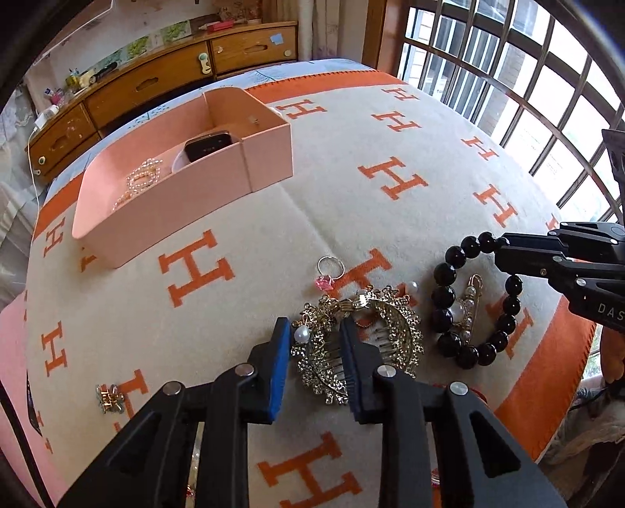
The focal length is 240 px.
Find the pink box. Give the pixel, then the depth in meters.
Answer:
(175, 188), 0.133 meters

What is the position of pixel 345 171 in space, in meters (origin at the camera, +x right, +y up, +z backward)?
(0.029, 0.079, -0.190)

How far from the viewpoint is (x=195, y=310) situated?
0.441 ft

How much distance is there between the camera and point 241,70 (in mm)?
658

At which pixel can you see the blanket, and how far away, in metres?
(390, 218), 0.168 metres

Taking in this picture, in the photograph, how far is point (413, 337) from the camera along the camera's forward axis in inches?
4.84

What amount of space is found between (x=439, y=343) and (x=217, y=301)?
0.135 meters

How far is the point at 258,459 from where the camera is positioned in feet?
0.316

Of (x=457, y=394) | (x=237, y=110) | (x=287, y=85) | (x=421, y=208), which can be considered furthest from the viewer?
(x=287, y=85)

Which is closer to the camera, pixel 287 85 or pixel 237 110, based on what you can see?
pixel 237 110

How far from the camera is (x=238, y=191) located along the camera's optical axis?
0.553 feet

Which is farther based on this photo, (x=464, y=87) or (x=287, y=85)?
(x=464, y=87)

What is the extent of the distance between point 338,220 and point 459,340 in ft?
0.370

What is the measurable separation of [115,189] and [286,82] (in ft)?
0.936

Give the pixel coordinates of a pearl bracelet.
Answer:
(143,179)

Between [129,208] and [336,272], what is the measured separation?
5.58 inches

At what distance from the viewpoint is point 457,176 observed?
0.643 ft

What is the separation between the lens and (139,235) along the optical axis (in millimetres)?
140

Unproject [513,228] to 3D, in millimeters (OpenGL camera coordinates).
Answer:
(197, 36, -170)

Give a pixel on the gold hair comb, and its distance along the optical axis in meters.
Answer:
[412,330], 0.125 meters

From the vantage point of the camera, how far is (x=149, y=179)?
7.40 inches
